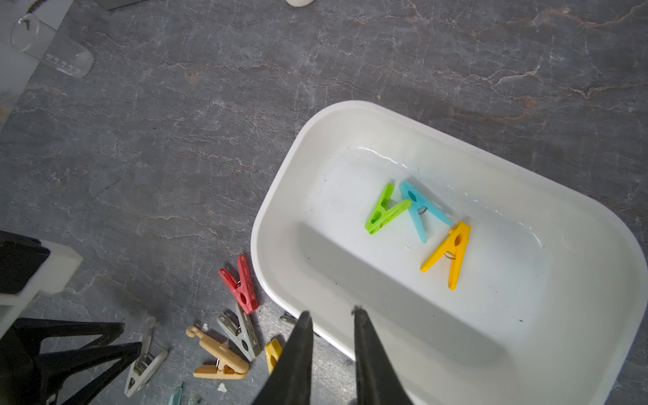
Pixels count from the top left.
Looking at the green clothespin near (383, 214) and the yellow clothespin near (455, 242), the one lying farther from the gripper's fingertips is the yellow clothespin.
In camera directions, the green clothespin near (383, 214) must be moved to the blue clothespin near (410, 193) by 2.6 cm right, 1.9 cm up and 0.1 cm forward.
